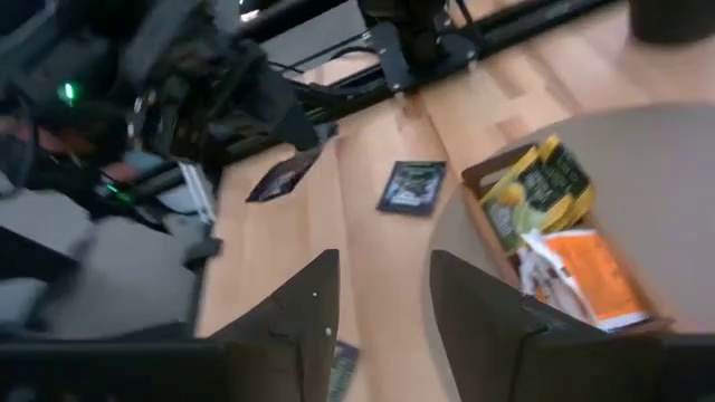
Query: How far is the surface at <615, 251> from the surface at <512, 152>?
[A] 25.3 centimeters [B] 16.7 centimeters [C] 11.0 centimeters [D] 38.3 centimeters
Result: C
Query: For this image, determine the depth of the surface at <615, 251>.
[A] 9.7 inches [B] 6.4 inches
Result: A
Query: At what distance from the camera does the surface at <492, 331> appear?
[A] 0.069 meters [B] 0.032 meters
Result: A
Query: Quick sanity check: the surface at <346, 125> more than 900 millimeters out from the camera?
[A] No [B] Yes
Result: A
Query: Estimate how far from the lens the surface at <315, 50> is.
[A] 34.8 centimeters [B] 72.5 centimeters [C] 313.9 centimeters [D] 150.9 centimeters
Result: B
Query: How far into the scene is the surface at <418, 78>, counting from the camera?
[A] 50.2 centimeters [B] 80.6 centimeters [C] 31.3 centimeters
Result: A
